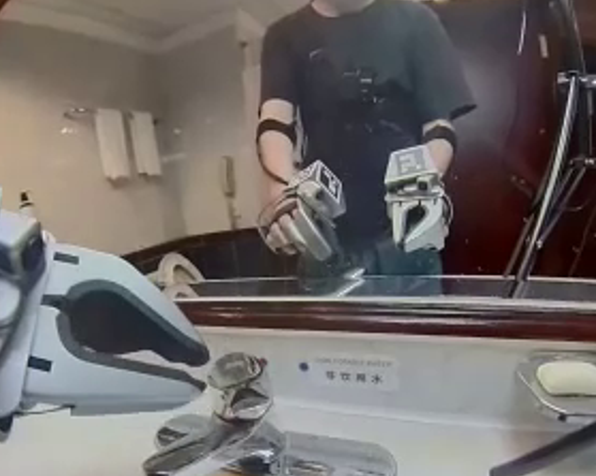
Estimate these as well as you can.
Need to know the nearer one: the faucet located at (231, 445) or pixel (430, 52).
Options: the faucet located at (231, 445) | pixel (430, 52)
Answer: the faucet located at (231, 445)
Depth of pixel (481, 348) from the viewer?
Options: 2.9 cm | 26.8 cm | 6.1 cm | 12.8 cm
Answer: 26.8 cm
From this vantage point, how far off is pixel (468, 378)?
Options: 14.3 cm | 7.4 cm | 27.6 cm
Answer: 27.6 cm
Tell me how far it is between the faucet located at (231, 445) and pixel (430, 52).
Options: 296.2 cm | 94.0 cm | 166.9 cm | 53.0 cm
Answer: 94.0 cm
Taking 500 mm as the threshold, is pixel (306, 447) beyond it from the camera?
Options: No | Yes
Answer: No
